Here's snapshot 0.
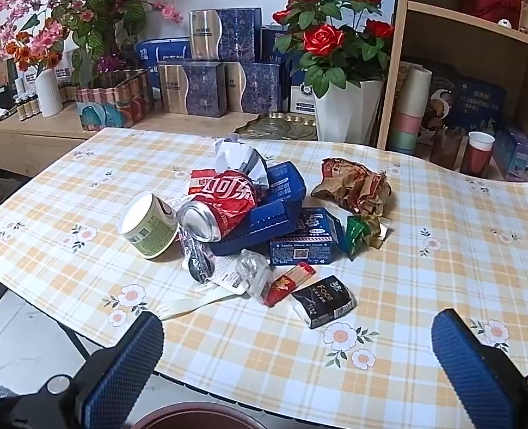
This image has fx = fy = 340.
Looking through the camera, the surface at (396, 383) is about thirty centimetres away.
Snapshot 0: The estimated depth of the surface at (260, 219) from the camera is forty-one centimetres.
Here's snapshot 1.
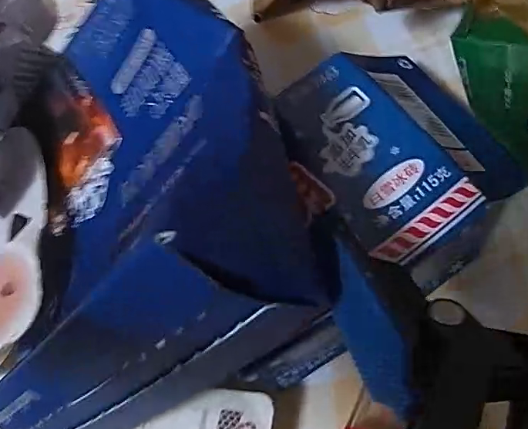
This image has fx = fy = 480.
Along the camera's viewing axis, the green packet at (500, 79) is thirteen centimetres out.
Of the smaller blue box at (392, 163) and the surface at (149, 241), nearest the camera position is the surface at (149, 241).
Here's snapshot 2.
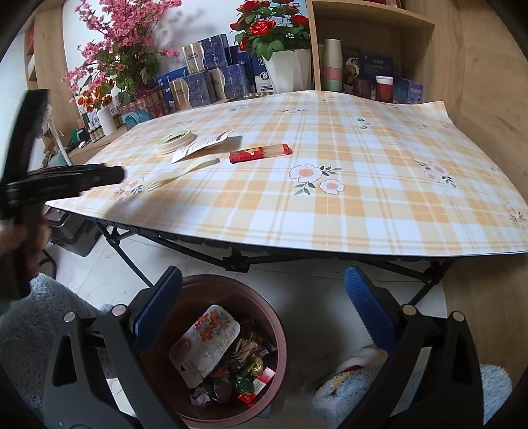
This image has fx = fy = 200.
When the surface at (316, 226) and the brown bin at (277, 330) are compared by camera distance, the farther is the brown bin at (277, 330).
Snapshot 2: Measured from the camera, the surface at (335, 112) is forty-one centimetres away.
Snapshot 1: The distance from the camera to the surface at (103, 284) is nine centimetres.
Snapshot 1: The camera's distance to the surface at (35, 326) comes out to fourteen centimetres.
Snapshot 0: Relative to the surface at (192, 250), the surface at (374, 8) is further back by sixteen centimetres.
